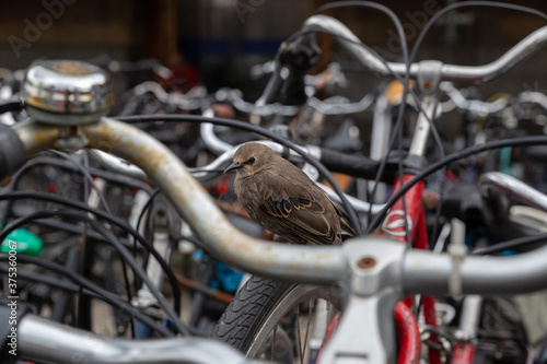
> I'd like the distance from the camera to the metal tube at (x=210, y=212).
Estimated at 77.5 centimeters.
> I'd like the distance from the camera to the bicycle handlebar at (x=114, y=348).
Estimated at 72.7 centimeters.
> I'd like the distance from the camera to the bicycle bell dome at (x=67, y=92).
Estimated at 77.9 centimeters.
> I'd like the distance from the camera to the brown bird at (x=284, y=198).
Estimated at 105.1 centimeters.
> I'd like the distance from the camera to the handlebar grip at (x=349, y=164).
Estimated at 134.5 centimeters.
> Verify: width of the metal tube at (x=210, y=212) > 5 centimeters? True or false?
False
